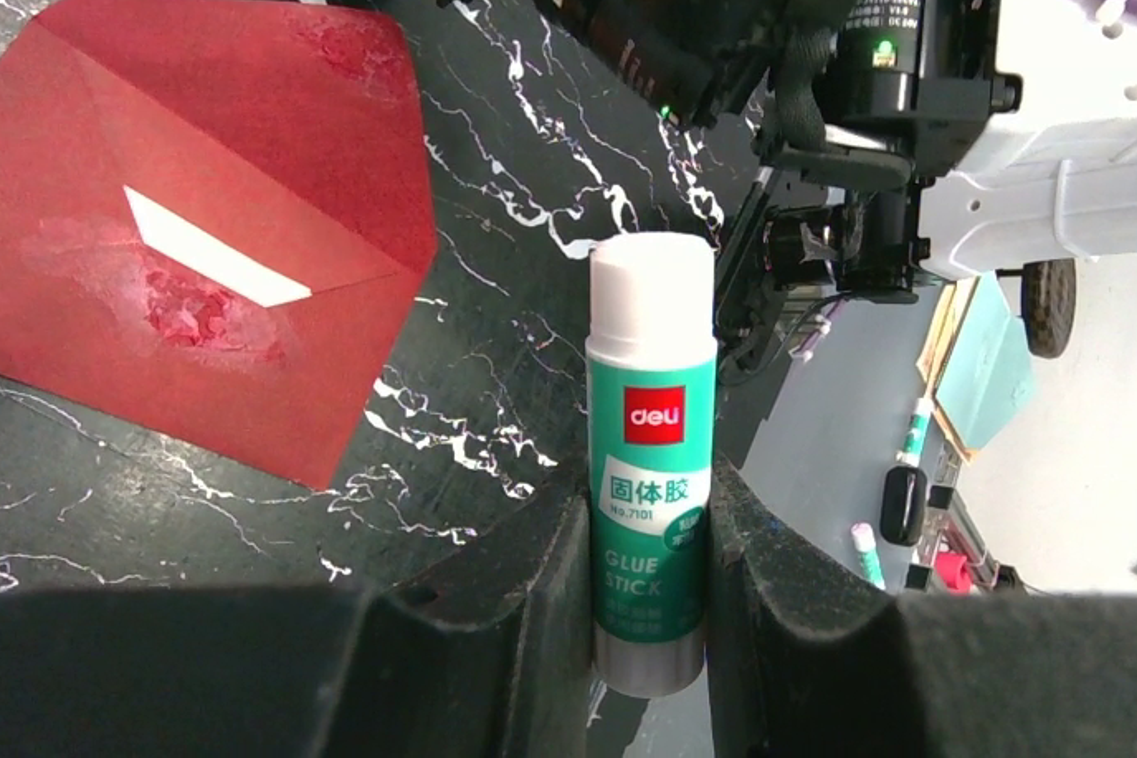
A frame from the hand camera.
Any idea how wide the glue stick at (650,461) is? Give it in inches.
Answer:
0.7 inches
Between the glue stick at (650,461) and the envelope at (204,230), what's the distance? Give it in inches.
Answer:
9.9 inches
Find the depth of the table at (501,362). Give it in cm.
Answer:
38.7 centimeters
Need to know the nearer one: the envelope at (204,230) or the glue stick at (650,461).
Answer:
The glue stick
